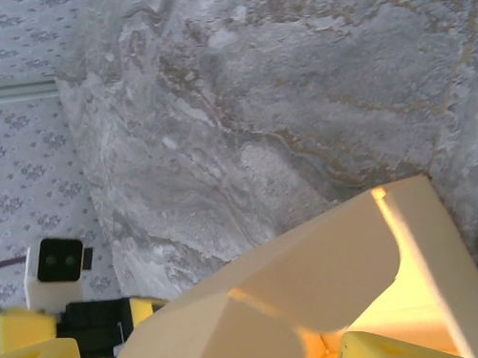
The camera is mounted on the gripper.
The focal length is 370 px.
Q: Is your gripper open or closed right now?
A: Open
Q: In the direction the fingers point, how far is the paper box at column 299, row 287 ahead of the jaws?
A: ~4.8cm
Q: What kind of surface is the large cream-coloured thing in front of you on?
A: On a grey marbled surface
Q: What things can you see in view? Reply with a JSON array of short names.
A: ["open cream box", "grey marbled surface", "floral-patterned surface", "black and white device with yellow parts", "yellow gripper fingers"]
